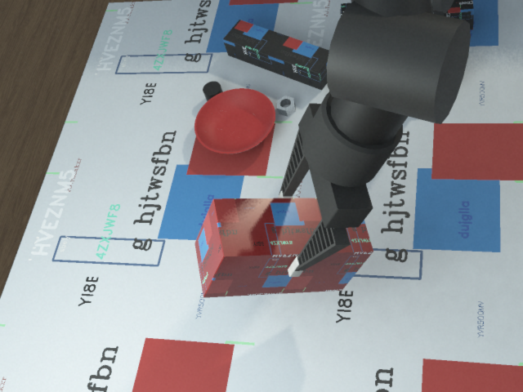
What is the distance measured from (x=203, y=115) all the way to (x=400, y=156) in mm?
297

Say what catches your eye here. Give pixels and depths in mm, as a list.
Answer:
- box (268,248): 777 mm
- nut (287,109): 1120 mm

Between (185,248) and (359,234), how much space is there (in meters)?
0.303

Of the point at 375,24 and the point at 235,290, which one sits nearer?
the point at 375,24

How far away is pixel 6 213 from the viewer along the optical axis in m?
2.082

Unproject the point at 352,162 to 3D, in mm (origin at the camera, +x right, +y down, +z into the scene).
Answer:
(77, -29, 643)

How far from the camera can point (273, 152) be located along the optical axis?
3.607ft

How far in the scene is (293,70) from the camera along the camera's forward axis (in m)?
1.146

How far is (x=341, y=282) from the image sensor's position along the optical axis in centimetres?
86.7

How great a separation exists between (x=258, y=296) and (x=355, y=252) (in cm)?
21.1

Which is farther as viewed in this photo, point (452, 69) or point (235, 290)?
point (235, 290)

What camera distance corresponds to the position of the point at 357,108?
0.608m

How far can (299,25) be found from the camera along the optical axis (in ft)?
4.034

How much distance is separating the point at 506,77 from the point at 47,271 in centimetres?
70.2

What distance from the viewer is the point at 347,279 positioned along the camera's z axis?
2.827ft

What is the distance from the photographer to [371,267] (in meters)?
0.968

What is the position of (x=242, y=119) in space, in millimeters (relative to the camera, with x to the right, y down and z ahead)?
(-29, -114, 1139)
